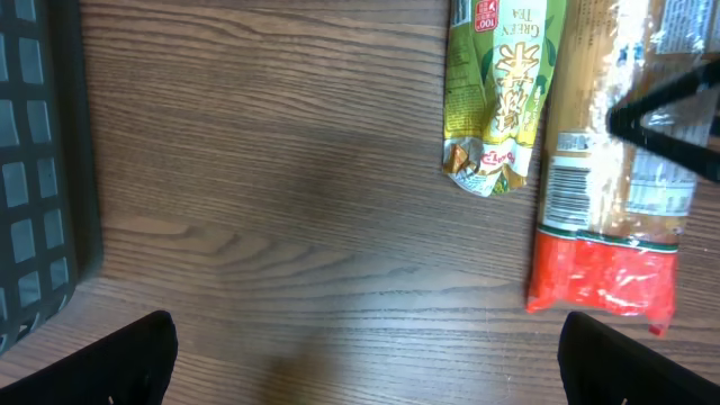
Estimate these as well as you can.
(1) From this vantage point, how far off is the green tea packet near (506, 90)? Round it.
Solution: The green tea packet near (506, 90) sits about 19 centimeters away.
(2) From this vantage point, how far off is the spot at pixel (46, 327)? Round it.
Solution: The spot at pixel (46, 327) sits about 35 centimeters away.
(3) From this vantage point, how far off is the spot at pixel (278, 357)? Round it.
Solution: The spot at pixel (278, 357) sits about 32 centimeters away.
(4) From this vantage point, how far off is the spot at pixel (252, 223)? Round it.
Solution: The spot at pixel (252, 223) sits about 29 centimeters away.
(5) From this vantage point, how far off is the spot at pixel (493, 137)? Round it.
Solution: The spot at pixel (493, 137) sits about 21 centimeters away.
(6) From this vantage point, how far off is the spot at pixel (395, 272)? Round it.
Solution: The spot at pixel (395, 272) sits about 28 centimeters away.
